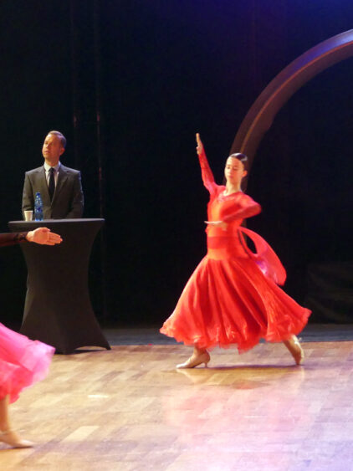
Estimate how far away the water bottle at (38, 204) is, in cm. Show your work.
Opposite edges: (37, 192), (38, 221)
Physical span ≈ 24.4 cm
Span in the image = √((38 - 37)² + (221 - 192)²) = 29 px
Focal length ≈ 2890 px
Distance = focal length · physical span / span in the image = 2890 · 24.4 / 29 = 2431.6 cm
